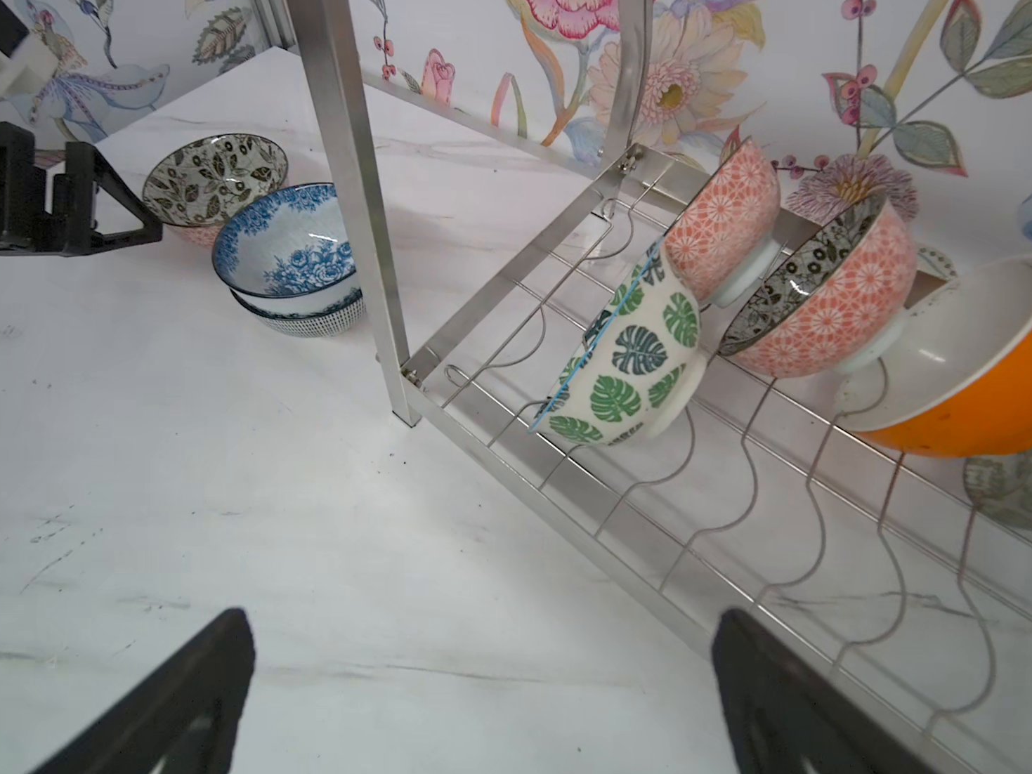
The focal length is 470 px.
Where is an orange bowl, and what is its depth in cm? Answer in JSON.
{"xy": [990, 359], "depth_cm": 21.1}
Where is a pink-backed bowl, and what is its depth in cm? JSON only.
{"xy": [723, 248], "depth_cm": 26.6}
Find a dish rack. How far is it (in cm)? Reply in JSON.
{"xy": [976, 635], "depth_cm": 26.2}
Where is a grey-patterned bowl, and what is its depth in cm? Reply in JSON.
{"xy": [226, 169], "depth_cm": 41.3}
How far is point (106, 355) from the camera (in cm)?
36.5
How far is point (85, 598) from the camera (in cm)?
27.6
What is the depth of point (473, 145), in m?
0.504
